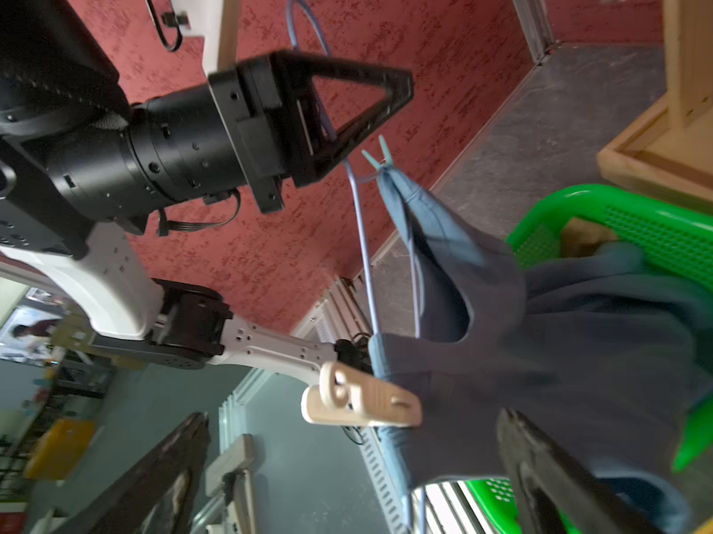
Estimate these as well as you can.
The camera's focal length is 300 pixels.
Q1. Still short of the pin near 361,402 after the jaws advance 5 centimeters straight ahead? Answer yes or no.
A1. No.

